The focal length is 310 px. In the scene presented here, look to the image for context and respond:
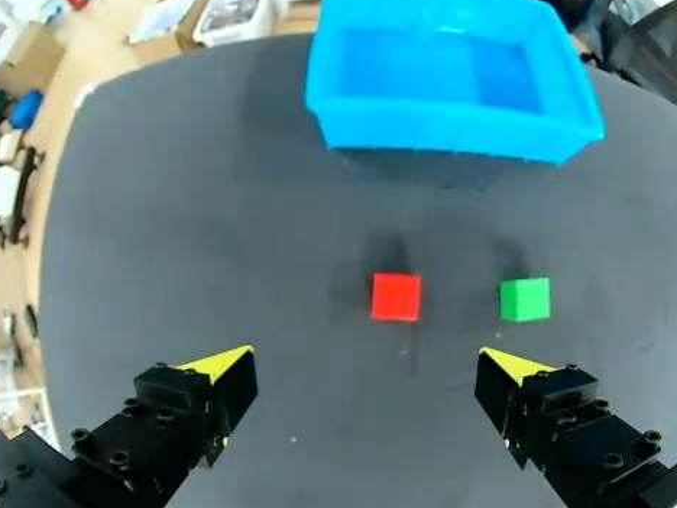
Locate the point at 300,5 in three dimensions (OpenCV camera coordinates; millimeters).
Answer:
(-214, -1164, 1080)

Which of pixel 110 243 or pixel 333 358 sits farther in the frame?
pixel 110 243

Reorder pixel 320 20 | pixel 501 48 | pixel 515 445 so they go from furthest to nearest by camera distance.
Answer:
pixel 501 48 > pixel 320 20 > pixel 515 445

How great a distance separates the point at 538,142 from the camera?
0.625ft

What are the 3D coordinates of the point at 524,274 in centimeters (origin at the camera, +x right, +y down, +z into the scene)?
(15.1, 1.8, 21.6)

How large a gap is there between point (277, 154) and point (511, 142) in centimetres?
19.6

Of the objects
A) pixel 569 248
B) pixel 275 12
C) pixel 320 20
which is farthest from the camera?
pixel 275 12

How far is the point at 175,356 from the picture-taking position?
0.765 feet

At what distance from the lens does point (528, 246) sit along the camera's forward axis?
21.9 cm

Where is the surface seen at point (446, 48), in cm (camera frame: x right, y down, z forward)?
(10.7, -21.1, 24.7)

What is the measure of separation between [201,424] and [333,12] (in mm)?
276

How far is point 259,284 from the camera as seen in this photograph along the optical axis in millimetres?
236

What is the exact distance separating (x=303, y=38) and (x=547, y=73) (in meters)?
0.261

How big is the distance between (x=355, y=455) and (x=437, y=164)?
25.2 cm

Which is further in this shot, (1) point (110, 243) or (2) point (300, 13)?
(2) point (300, 13)

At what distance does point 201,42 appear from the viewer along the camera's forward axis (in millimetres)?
1064

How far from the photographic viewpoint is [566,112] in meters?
0.192

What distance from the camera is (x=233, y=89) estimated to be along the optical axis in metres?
0.269

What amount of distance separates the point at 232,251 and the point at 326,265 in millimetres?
79

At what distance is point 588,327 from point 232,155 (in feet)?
1.186

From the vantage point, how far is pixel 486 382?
8.9 cm

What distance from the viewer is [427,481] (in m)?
0.202

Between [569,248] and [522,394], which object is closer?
[522,394]
